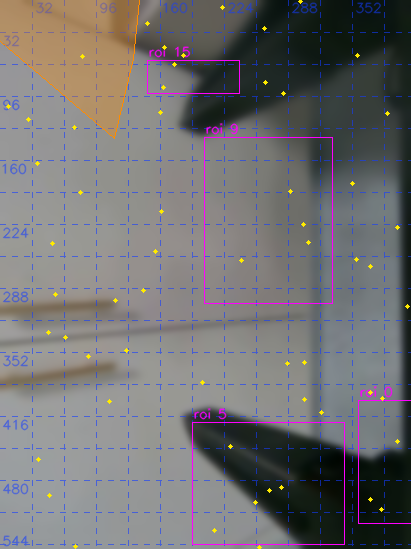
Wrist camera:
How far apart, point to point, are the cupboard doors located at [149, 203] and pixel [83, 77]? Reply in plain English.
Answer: Around 18.1 cm.
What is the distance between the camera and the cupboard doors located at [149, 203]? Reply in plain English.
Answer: About 55.3 cm from the camera.
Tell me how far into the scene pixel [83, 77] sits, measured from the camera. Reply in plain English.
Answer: Pixel [83, 77] sits about 50.3 cm away.
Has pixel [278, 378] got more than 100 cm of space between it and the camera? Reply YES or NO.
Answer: NO
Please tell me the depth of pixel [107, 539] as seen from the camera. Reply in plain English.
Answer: 47.9 cm, roughly.
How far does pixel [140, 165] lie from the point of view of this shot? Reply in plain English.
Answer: Looks like 54.8 cm.
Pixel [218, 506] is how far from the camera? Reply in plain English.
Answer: Close to 59.7 cm.
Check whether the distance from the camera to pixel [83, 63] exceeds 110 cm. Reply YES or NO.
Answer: NO
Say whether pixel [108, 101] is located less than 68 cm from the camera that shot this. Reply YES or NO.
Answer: YES
